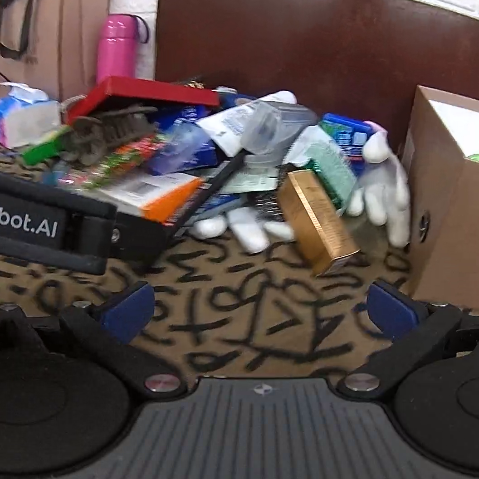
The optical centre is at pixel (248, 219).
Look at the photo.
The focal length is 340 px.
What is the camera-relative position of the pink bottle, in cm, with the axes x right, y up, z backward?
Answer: (-23.1, 24.5, -46.3)
